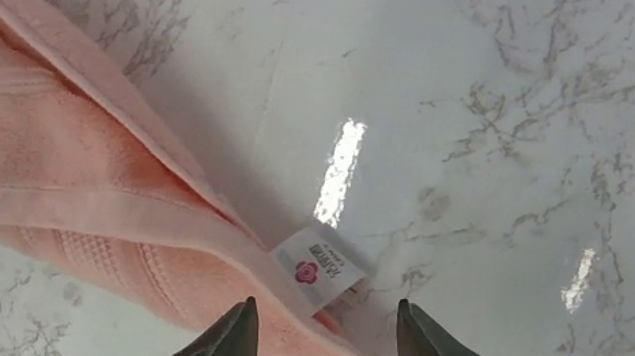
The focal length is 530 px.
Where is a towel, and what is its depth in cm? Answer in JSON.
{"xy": [30, 141], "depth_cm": 25.0}
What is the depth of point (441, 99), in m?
0.198
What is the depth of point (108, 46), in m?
0.246
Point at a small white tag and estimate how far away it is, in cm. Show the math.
Location: (317, 267)
Edges: (294, 234), (339, 295)
Apparent size = sqrt((339 - 294)**2 + (295 - 234)**2) = 76 px
True size ~ 3.0 cm
Distance from the camera = focal length * true size / apparent size = 530 * 3.0 / 76 = 20.9 cm
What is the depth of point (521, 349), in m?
0.201
